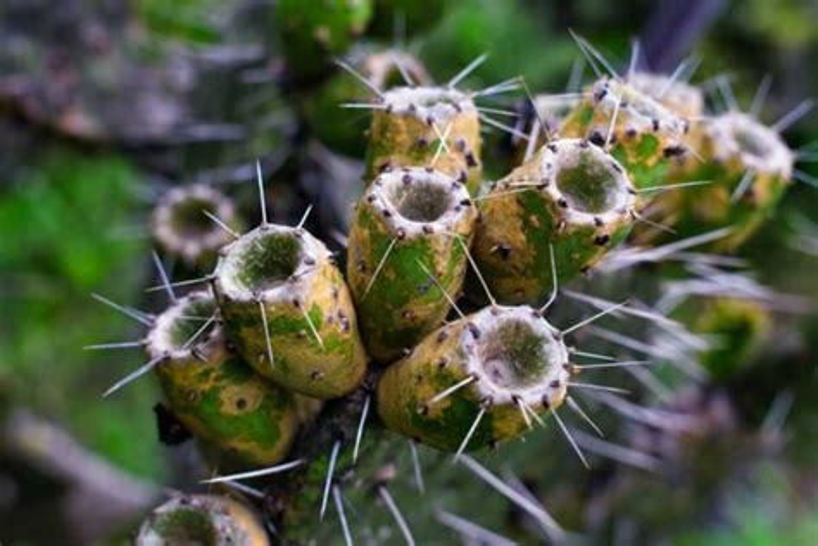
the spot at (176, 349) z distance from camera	39.2 cm.
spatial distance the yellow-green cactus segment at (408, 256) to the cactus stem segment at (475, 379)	3.2 cm.
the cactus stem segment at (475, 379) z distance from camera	35.9 cm.
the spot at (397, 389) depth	38.7 cm.
